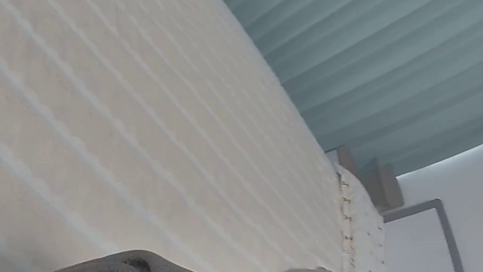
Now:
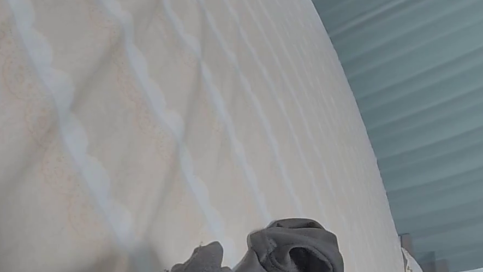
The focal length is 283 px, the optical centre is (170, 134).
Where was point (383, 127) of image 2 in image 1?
[287, 45]
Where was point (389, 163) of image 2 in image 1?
[303, 79]
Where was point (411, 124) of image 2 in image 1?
[316, 36]
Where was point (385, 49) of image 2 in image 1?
out of view
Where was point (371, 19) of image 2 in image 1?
out of view
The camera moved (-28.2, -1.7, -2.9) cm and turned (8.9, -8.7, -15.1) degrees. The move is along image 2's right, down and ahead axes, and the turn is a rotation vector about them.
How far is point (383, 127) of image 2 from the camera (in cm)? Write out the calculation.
Same point in image 1: (287, 45)
Lens distortion: too large to triangulate
Depth ≈ 131.4 cm
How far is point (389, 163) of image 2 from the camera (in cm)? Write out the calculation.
Same point in image 1: (303, 79)
Lens distortion: too large to triangulate
Depth ≈ 133.7 cm
